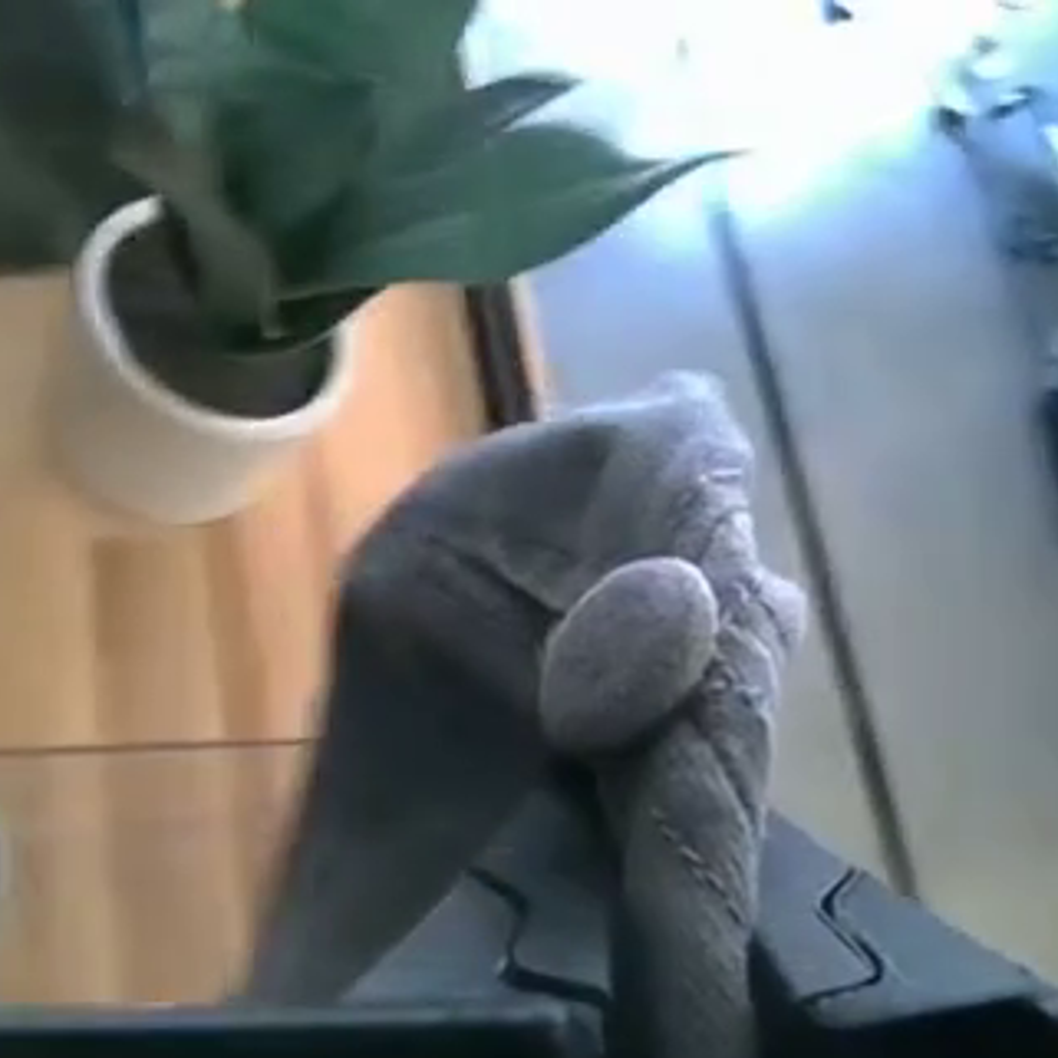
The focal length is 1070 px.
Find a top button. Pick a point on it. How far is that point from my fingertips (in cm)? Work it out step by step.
Where the fingertips would meet: at (639, 774), depth ≈ 10.9 cm
Top button: at (624, 644), depth ≈ 8.7 cm
Forward = object depth - fingertip depth = 8.7 - 10.9 = -2.2 cm
Right of the fingertips ≈ -0.3 cm
Down from the fingertips ≈ -1.4 cm
Total distance = √(forward² + right² + down²) = √((-2.2)² + (-0.3)² + (-1.4)²) = 2.6 cm
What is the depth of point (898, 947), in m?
0.064
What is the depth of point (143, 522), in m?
0.400
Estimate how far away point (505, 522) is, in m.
0.114
